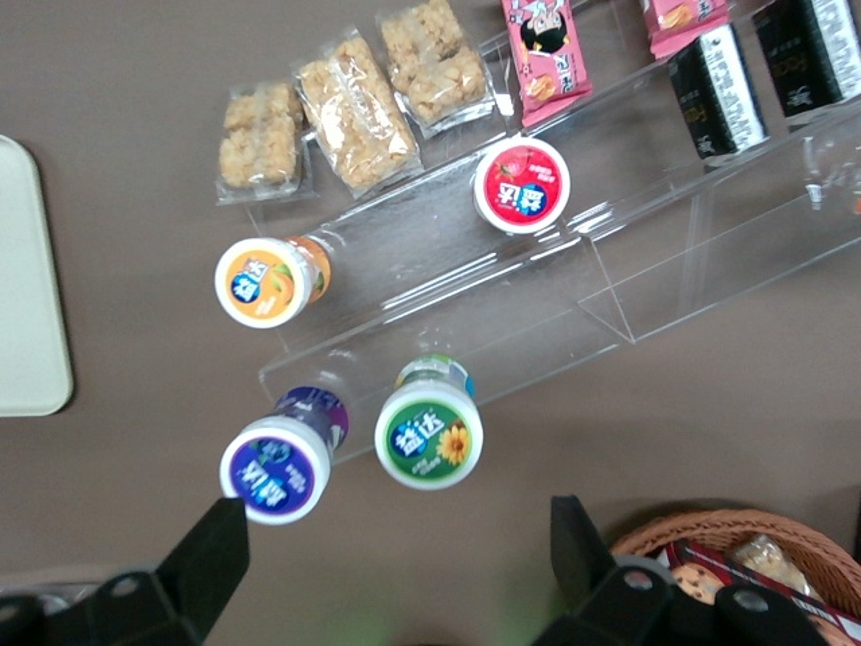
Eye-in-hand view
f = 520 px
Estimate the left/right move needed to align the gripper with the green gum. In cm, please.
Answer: 0.5 cm right
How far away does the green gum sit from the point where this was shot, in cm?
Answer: 26.2 cm
